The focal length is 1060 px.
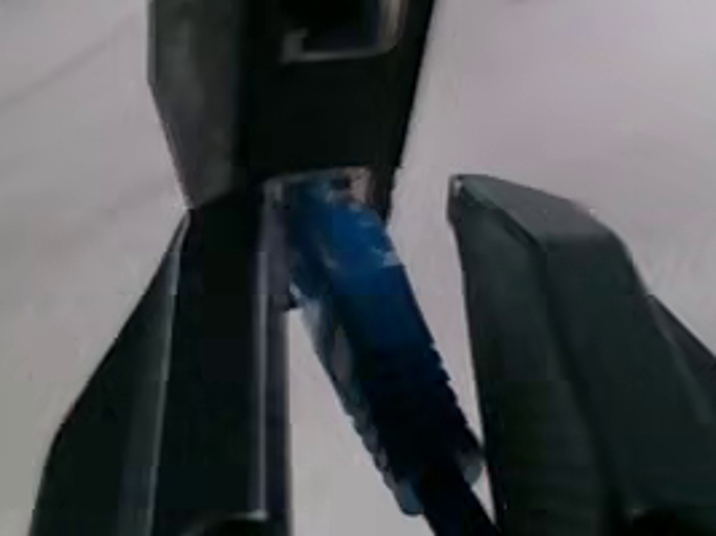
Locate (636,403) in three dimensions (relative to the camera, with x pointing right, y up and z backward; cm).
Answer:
(1.7, -0.8, -6.8)

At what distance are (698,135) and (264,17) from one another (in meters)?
0.210

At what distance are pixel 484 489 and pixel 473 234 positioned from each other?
24 mm

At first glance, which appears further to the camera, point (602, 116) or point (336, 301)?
point (602, 116)

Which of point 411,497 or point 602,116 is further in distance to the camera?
point 602,116

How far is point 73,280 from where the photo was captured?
0.276 metres

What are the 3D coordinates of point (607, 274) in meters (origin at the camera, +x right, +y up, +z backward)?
(0.017, 0.000, -0.076)

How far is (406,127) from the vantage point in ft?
0.354

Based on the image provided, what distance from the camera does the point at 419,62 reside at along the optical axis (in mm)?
101

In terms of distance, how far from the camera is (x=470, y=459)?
0.313 ft

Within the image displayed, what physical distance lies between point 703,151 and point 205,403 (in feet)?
0.755

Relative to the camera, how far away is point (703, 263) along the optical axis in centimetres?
25.4

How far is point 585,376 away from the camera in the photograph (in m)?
0.069

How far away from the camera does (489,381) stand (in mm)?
82

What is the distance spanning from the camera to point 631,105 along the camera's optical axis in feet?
0.942
